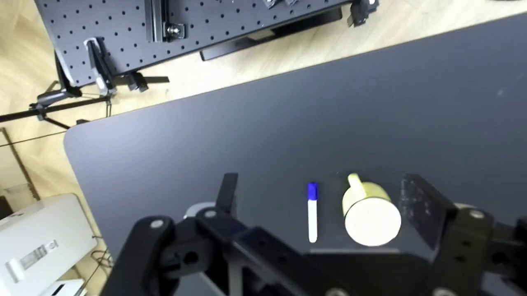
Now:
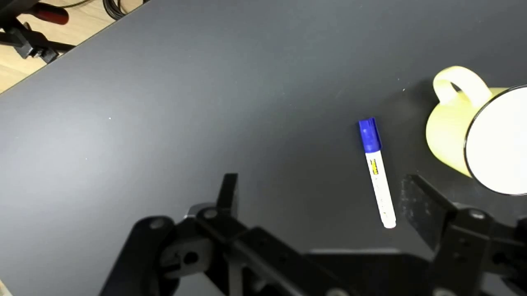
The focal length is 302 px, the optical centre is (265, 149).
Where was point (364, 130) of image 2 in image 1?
[310, 188]
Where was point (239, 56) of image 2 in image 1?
[252, 132]
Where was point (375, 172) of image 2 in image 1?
[311, 211]
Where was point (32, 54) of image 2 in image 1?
[135, 89]
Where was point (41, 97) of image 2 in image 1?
[139, 123]
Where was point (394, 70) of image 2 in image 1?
[334, 162]
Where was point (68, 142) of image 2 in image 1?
[148, 150]
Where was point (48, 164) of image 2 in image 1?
[133, 158]
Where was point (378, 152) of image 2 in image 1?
[315, 200]
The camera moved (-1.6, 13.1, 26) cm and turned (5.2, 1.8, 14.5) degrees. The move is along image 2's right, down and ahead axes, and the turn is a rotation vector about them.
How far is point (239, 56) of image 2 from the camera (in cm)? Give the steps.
In image 1: (252, 132)
Lens distortion: small
Corrected for the turn = (252, 132) rotated by (-5.2, -1.8, -14.5) degrees = (242, 164)
Parallax in y = 164 - 56 = 108 px
Pixels from centre = 164 - 149 = 15 px
Depth = (focal length · move down - pixels from centre · move ahead) / parallax = (302 · 13.1 - 15 · 26) / 108 = (3956.2 - 390) / 108 = 3566.2 / 108 = 33.0 cm
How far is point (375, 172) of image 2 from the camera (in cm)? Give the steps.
In image 1: (311, 211)
Lens distortion: small
Corrected for the turn = (311, 211) rotated by (-5.2, -1.8, -14.5) degrees = (320, 227)
Parallax in x = 320 - 375 = -55 px
Pixels from centre = 320 - 265 = 55 px
Depth = (focal length · move right - pixels from centre · move ahead) / parallax = (302 · (-1.6) - 55 · 26) / (-55) = (-483.2 - 1430) / (-55) = -1913.2 / (-55) = 34.8 cm
